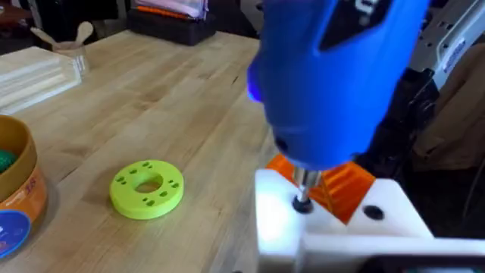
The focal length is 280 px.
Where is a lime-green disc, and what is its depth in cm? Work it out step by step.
Pixel: (142, 205)
Endpoints: (110, 189), (183, 189)
Apparent size = 183 − 110 = 73 px
True size ≈ 8.7 cm
Depth = focal length × true size / apparent size = 280 × 8.7 / 73 = 33.4 cm
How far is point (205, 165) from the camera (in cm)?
41.2
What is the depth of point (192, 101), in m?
0.558
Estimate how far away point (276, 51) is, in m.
0.104
